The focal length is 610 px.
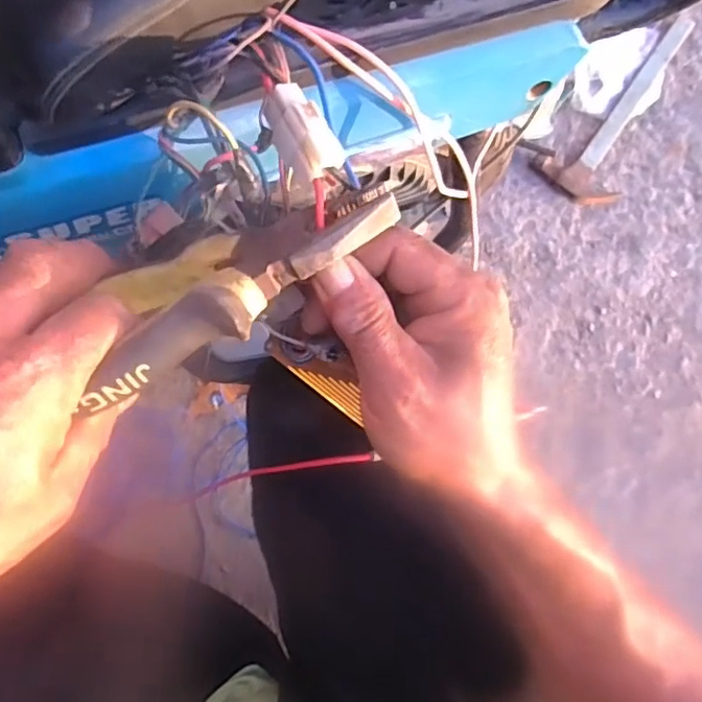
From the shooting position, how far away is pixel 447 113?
1.007 feet

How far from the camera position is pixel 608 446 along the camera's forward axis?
872mm

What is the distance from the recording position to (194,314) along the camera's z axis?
22.1 centimetres

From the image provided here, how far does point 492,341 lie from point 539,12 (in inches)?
5.92

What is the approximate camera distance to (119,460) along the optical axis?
741mm

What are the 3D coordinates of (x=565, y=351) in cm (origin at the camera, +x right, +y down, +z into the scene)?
(30.0, 0.1, 85.6)

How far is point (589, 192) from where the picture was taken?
87.3 centimetres

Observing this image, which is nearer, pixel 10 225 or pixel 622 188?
pixel 10 225

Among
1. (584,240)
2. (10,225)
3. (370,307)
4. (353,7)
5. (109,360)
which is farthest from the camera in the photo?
(584,240)

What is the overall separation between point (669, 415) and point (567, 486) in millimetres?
179

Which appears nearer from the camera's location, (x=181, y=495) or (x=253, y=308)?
(x=253, y=308)

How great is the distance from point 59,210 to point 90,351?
4.94 inches

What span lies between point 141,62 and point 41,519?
0.183 meters

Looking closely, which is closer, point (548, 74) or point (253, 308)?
point (253, 308)

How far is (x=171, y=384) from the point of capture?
776 millimetres

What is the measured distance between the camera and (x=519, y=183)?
87.0 cm

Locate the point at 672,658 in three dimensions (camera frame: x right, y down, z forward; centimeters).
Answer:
(16.2, 15.6, 31.2)

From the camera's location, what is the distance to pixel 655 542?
871mm

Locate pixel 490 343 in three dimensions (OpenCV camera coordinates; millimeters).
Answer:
(55, -3, 240)

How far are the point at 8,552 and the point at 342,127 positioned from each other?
0.743 feet

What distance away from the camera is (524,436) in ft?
2.802

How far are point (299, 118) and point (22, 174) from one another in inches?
5.43

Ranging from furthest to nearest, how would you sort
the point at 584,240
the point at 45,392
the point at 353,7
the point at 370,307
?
the point at 584,240 → the point at 353,7 → the point at 370,307 → the point at 45,392
